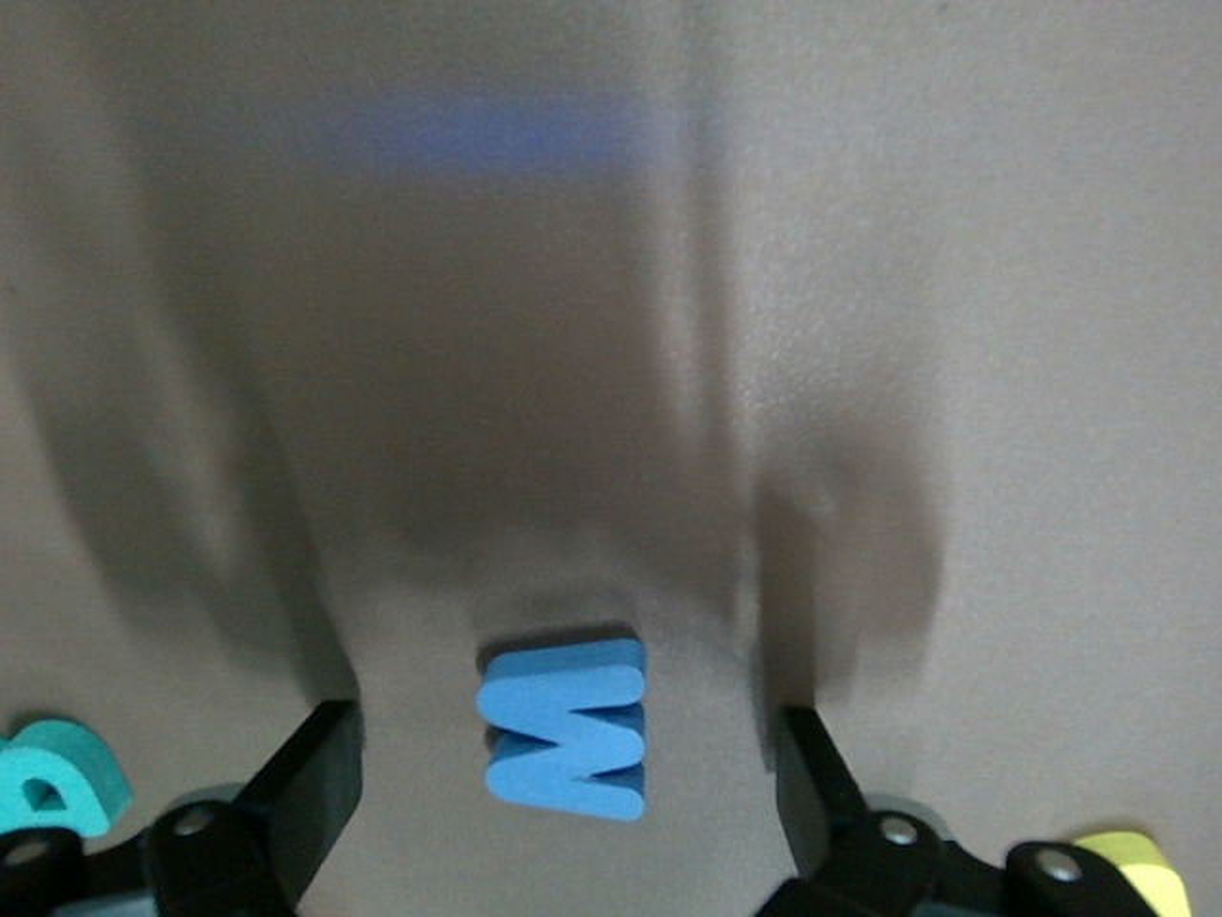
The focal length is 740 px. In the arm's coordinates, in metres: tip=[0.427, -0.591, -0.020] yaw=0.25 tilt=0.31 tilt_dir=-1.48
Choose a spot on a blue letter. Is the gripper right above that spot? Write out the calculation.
Blue letter: at (562, 728)
Going straight down, the gripper lands at: (570, 746)
Gap right in the picture: about 0.001 m
Gap up in the picture: about 0.021 m
Picture right, in the arm's axes = (cos(yaw), sin(yaw)) = (cos(0.25), sin(0.25)) = (0.969, 0.247)
Picture up, in the arm's axes = (-sin(yaw), cos(yaw)) = (-0.247, 0.969)
Move = gap right * picture right + gap up * picture up = 0.001 * (0.969, 0.247) + 0.021 * (-0.247, 0.969) = (-0.004, 0.021) m
Goal = tip + move = (0.427, -0.591) + (-0.004, 0.021) = (0.423, -0.570) m
Distance to move = sqrt((-0.004)^2 + 0.021^2) = 0.021 m
Lined up (within 0.02 m)? 0.021 >= 0.02, so no
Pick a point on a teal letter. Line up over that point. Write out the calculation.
Teal letter: at (46, 772)
Going straight down, the gripper lands at: (570, 746)
Gap right in the picture: about -0.106 m
Gap up in the picture: about 0.006 m, after correcting for the viewing angle (in raw pixels, the point is below the landing spot)
Picture right, in the arm's axes = (cos(yaw), sin(yaw)) = (cos(0.25), sin(0.25)) = (0.969, 0.247)
Picture up, in the arm's axes = (-sin(yaw), cos(yaw)) = (-0.247, 0.969)
Move = gap right * picture right + gap up * picture up = -0.106 * (0.969, 0.247) + 0.006 * (-0.247, 0.969) = (-0.104, -0.020) m
Goal = tip + move = (0.427, -0.591) + (-0.104, -0.020) = (0.323, -0.611) m
Distance to move = sqrt((-0.104)^2 + (-0.020)^2) = 0.106 m
Already lined up (within 0.02 m)? 0.106 >= 0.02, so no
